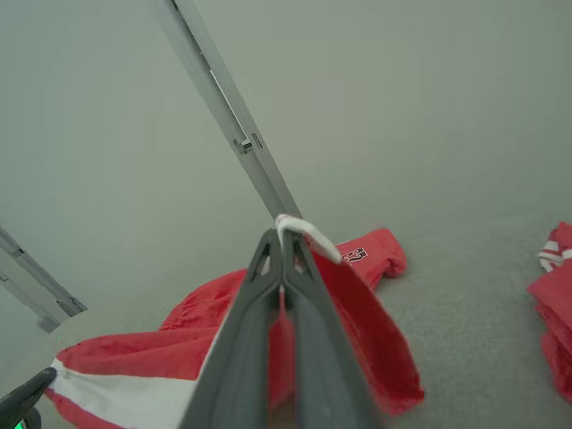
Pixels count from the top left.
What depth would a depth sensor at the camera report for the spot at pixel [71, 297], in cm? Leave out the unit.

116.4

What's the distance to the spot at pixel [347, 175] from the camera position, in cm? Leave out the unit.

61.4

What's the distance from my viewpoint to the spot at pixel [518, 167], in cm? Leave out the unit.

53.7

